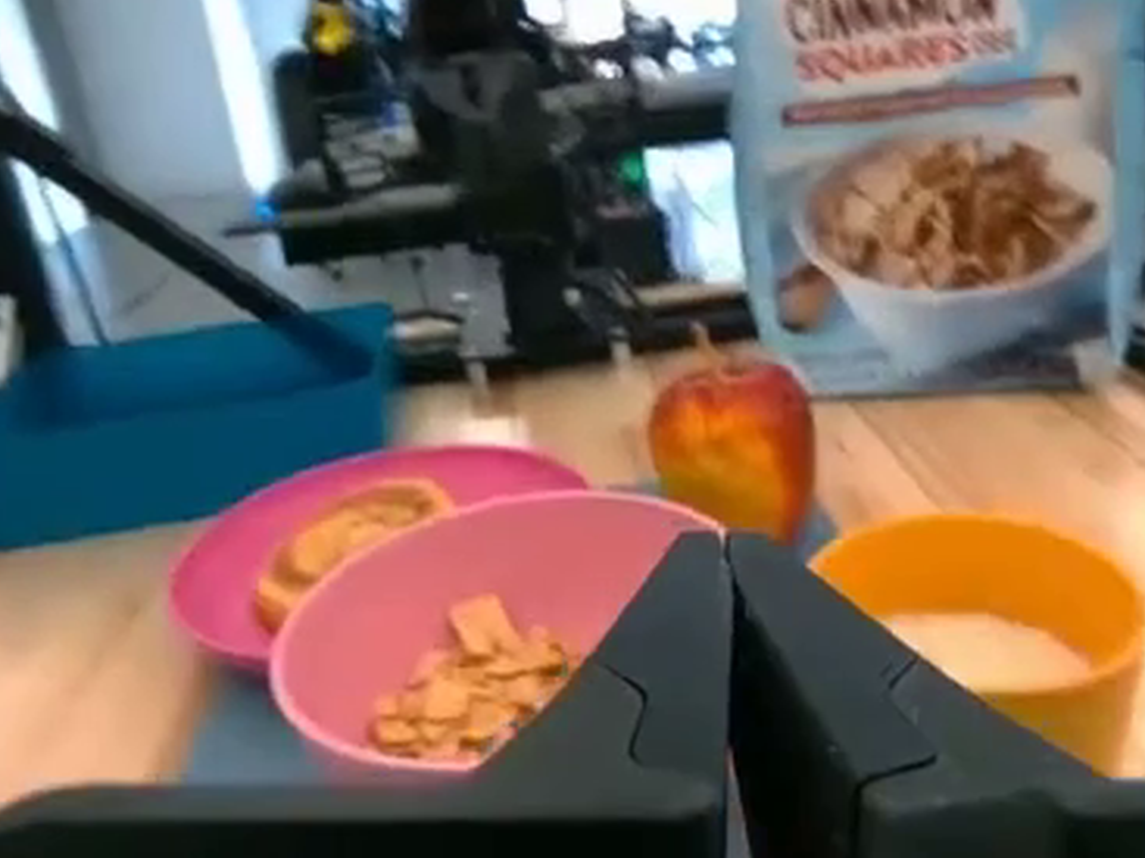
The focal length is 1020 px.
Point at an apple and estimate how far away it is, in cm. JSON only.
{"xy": [728, 410], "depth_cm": 43.0}
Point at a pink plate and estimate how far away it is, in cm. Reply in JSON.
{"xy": [478, 472], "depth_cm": 53.2}
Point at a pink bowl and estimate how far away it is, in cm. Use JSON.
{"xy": [563, 550], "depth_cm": 38.5}
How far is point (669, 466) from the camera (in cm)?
44.1
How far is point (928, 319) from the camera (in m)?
0.594
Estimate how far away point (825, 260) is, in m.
0.602
